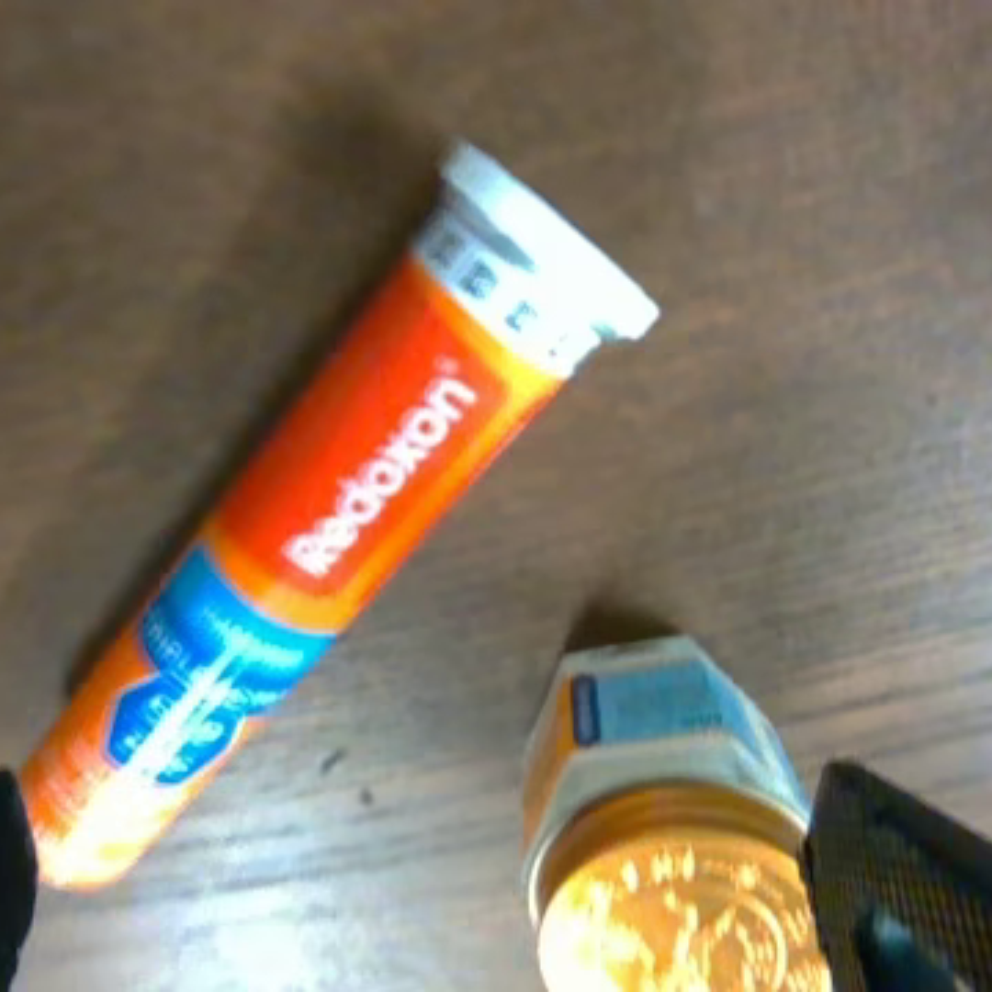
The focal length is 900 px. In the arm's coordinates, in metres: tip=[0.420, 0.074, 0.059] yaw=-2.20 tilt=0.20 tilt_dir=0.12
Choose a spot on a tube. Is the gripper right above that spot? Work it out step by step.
Tube: pixel (508, 298)
Spot straight below the gripper: (475, 575)
Error right in the picture ≈ 0.006 m
Error up in the picture ≈ 0.051 m
Picture right, in the arm's axes = (cos(yaw), sin(yaw)) = (cos(-2.20), sin(-2.20)) = (-0.589, -0.808)
Picture up, in the arm's axes = (-sin(yaw), cos(yaw)) = (0.808, -0.589)
Move = error right × picture right + error up × picture up = 0.006 × (-0.589, -0.808) + 0.051 × (0.808, -0.589) = (0.038, -0.035) m
Goal = tip + move = (0.420, 0.074) + (0.038, -0.035) = (0.458, 0.039) m
Length of the move = √(0.038² + (-0.035)²) = 0.052 m
Lined up (within 0.02 m)? 0.052 ≥ 0.02, so no
